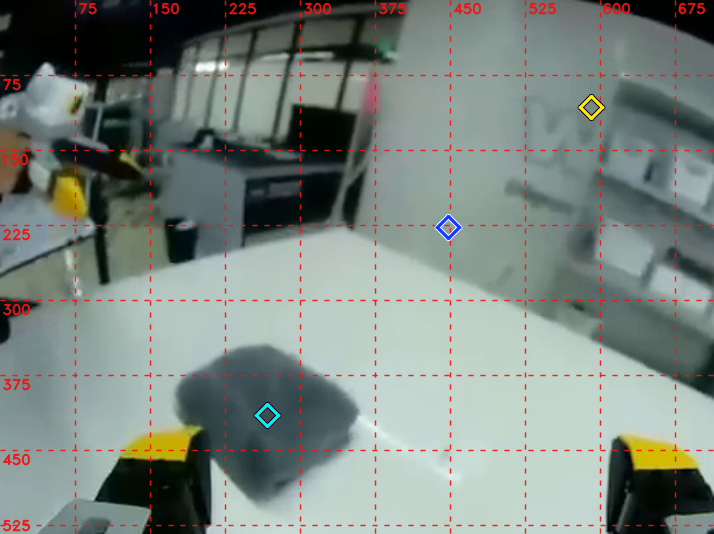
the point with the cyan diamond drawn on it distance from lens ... 0.37 metres
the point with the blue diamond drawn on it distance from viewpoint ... 2.70 metres
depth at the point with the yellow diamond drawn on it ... 1.86 metres
